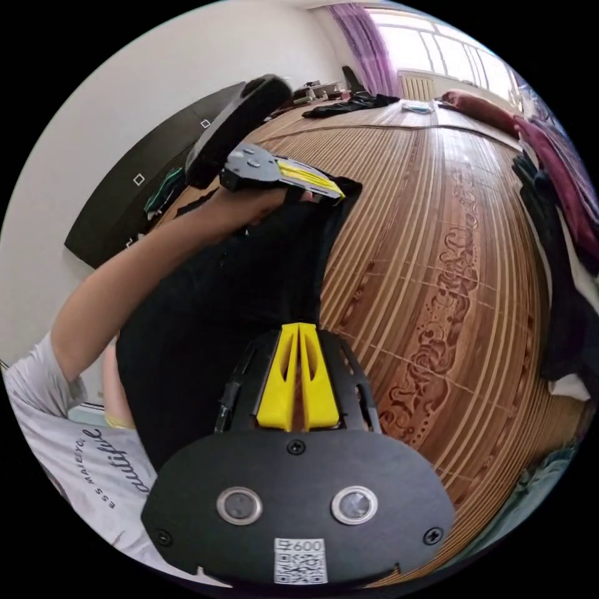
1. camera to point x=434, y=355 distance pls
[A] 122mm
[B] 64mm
[A] 122mm
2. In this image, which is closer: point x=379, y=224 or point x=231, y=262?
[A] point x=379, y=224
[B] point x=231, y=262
[A] point x=379, y=224
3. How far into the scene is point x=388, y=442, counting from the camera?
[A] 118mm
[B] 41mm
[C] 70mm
[B] 41mm
